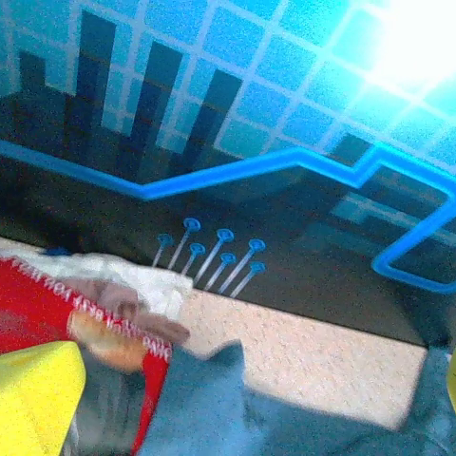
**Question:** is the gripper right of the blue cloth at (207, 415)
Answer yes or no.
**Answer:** Yes

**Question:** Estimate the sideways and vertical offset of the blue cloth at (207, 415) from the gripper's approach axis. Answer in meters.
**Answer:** Move 0.040 meters left and 0.166 meters down.

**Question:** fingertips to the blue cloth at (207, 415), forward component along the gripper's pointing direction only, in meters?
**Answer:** The blue cloth at (207, 415): 0.105 meters.

